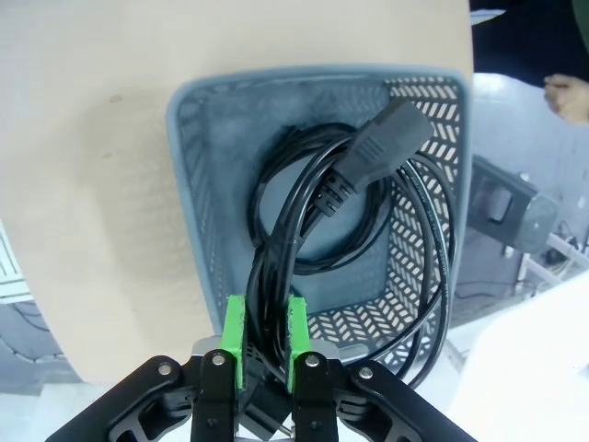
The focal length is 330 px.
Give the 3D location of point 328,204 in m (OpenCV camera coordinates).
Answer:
(0.014, -0.010, 0.138)

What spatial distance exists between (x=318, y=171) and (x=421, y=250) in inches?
9.41

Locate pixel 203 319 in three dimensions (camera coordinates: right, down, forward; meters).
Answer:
(-0.114, 0.114, 0.399)

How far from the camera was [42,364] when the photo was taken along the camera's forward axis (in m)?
1.333

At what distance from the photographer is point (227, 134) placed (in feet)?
1.031

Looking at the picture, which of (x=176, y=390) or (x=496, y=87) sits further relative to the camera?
(x=496, y=87)

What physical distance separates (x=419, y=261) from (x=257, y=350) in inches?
9.95

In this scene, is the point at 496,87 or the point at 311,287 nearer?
the point at 311,287

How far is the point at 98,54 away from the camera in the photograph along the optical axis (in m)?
0.254

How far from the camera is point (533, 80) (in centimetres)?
56.6

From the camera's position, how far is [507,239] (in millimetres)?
1201

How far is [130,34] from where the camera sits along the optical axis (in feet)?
0.837

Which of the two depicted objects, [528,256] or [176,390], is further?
[528,256]

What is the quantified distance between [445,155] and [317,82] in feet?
0.467

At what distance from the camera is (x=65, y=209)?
30.6cm

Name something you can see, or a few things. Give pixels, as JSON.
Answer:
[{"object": "thicker black cable", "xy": [305, 213]}, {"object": "chunky plug", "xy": [382, 140]}]

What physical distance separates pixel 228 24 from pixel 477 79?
55.25 inches

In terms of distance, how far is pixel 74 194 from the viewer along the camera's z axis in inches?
11.92
